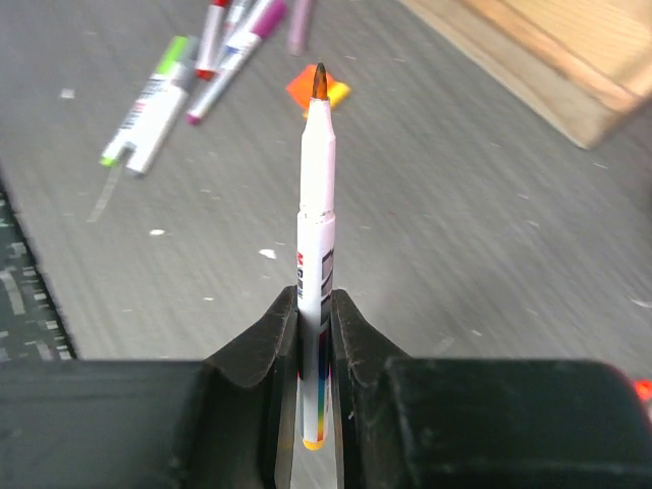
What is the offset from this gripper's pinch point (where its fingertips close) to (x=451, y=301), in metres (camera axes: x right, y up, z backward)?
(0.099, -0.020, -0.145)

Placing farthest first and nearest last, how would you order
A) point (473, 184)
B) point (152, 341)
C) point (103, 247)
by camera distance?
1. point (103, 247)
2. point (152, 341)
3. point (473, 184)

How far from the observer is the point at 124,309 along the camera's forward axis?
0.347 m

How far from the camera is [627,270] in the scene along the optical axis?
0.900 feet

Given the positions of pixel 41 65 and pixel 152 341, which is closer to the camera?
pixel 152 341

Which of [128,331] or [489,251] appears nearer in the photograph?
[489,251]

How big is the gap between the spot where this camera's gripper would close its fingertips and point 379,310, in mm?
164

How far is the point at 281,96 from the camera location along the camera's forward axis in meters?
0.353

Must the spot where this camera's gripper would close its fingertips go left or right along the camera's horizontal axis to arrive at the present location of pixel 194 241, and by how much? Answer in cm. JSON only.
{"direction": "left", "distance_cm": 10.7}

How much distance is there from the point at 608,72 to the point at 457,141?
117 mm

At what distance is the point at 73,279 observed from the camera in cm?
36.3

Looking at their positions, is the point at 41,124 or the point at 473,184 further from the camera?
the point at 41,124

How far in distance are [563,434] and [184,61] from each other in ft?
1.359

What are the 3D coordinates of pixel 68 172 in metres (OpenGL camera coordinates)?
(-0.245, 0.074, -0.385)

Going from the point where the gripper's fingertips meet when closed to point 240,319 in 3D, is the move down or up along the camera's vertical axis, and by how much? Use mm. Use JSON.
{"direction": "down", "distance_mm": 39}

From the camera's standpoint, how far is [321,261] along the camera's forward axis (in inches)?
4.18

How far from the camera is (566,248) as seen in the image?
0.285m

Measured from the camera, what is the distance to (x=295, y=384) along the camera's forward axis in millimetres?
116

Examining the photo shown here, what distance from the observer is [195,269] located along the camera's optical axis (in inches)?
13.40

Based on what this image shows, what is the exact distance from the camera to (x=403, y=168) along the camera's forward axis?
1.048 feet

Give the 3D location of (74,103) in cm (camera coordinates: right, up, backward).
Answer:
(-24.8, 14.7, -39.9)

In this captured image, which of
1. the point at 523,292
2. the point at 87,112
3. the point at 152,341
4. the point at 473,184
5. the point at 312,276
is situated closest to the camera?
the point at 312,276

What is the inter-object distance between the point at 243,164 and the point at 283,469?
297 millimetres

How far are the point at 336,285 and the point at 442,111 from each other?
0.164 m

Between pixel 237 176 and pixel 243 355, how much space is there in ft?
0.928

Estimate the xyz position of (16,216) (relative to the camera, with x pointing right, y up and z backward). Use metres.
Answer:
(-0.300, 0.032, -0.391)

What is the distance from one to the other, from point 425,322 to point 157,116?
29.6 cm
